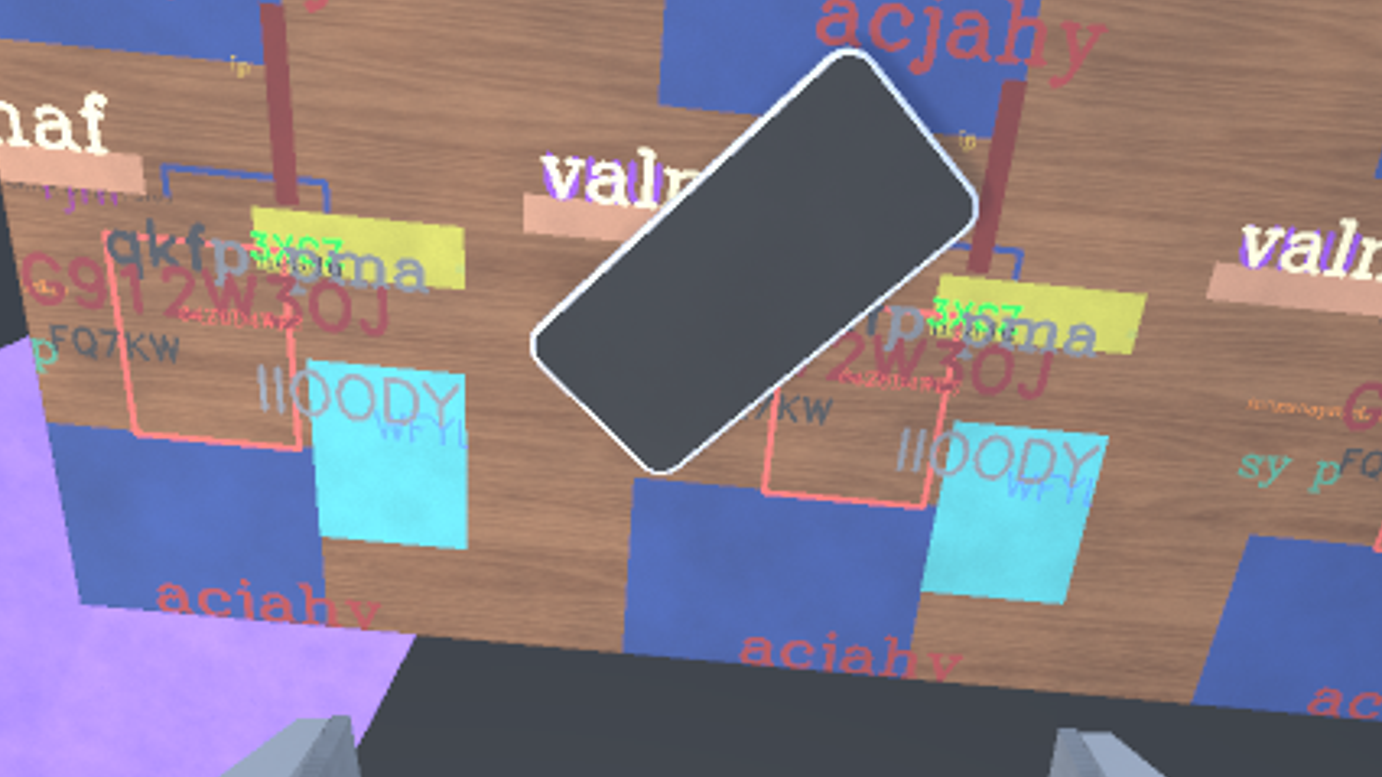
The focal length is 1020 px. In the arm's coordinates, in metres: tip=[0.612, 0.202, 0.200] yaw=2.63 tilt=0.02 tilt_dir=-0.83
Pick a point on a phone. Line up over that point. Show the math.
Phone: pixel (759, 264)
Where the gripper would land: (729, 264)
Offset right in the picture ≈ 0.010 m
Offset up in the picture ≈ 0.000 m
Picture right, in the arm's axes = (cos(yaw), sin(yaw)) = (cos(2.63), sin(2.63)) = (-0.872, 0.490)
Picture up, in the arm's axes = (-sin(yaw), cos(yaw)) = (-0.490, -0.872)
Move = offset right × picture right + offset up × picture up = 0.010 × (-0.872, 0.490) + 0.000 × (-0.490, -0.872) = (-0.009, 0.005) m
Goal = tip + move = (0.612, 0.202) + (-0.009, 0.005) = (0.603, 0.207) m
Length of the move = √((-0.009)² + 0.005²) = 0.010 m
Already lined up (within 0.02 m)? 0.010 < 0.02, so yes
